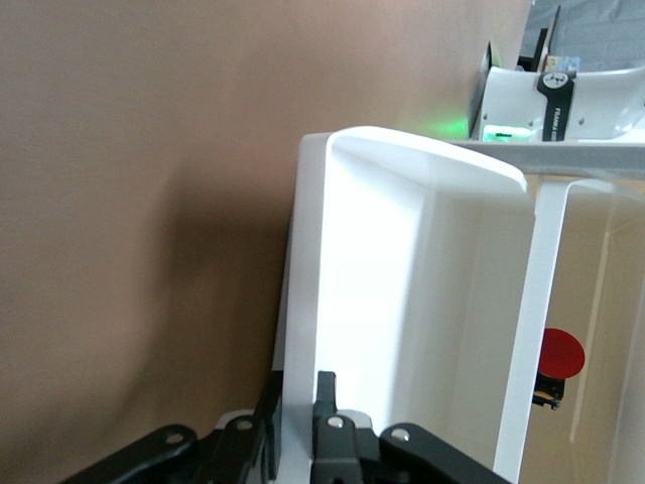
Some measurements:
Operator: The spot at [399, 201] — depth?
Robot: 8.6 inches.
Operator: Looking at this photo, what's the depth of the spot at [307, 124]?
Robot: 10.4 inches.
Operator: distance from camera to the spot at [148, 331]?
Robot: 7.2 inches.
Operator: camera distance: the spot at [435, 145] less than the spot at [423, 399]? (yes/no)
Robot: Yes.
Operator: quick q: the spot at [261, 91] under 3.7 inches from the cam? (yes/no)
Robot: No.
